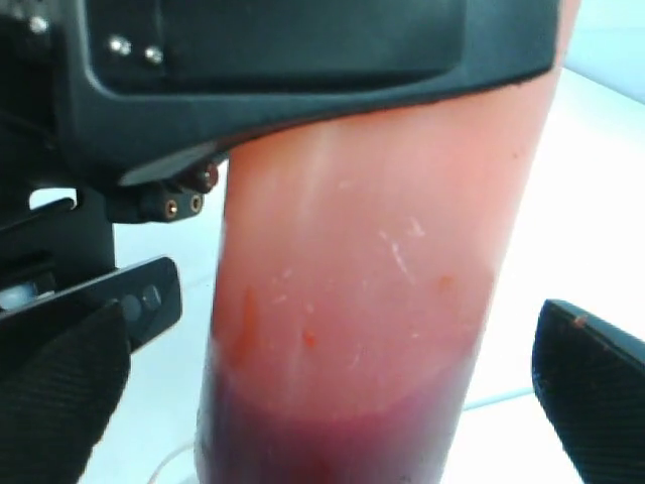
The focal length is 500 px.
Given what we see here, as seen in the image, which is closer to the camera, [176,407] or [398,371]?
[398,371]

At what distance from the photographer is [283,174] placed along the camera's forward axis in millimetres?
90

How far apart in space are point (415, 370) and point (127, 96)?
0.072 m

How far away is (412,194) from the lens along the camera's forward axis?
0.087 meters

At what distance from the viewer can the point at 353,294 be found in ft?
0.302

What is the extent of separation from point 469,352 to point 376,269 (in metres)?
0.031

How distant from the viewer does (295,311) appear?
0.312 feet

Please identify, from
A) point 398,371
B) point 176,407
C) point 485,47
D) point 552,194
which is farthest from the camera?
point 552,194

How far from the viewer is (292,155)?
3.47 inches

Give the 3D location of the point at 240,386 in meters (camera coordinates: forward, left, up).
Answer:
(0.105, 0.017, -0.035)

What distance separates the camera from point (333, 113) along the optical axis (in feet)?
0.261

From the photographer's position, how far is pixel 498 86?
79 mm

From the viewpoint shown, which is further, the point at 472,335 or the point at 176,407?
the point at 176,407

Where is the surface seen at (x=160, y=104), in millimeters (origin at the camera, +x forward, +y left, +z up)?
(78, 25, 18)

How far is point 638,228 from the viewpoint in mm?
365

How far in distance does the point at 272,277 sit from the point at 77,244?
94 millimetres

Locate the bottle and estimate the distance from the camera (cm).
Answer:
(362, 301), 9.3 cm
